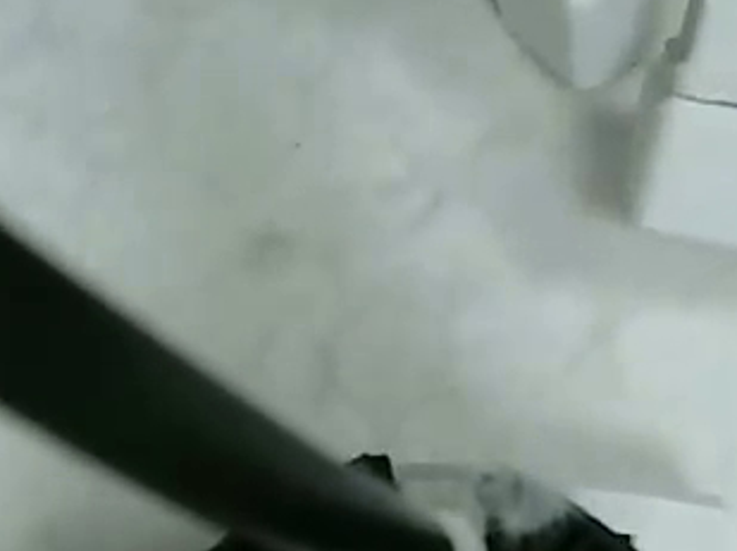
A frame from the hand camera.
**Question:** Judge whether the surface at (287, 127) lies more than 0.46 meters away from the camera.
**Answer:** no

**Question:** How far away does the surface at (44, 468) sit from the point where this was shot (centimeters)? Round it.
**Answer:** around 17 centimeters

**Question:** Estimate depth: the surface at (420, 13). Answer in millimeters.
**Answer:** around 199 millimeters

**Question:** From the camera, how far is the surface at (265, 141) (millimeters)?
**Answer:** around 191 millimeters

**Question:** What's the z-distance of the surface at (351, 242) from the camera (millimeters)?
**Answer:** around 181 millimeters

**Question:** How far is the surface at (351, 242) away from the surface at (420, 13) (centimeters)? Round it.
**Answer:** around 5 centimeters

